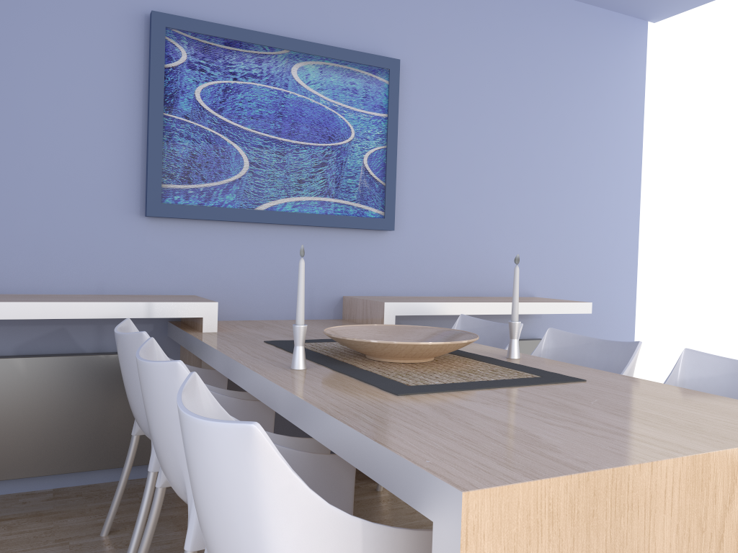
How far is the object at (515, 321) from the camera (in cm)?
212.7
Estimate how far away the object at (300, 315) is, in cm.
178.5
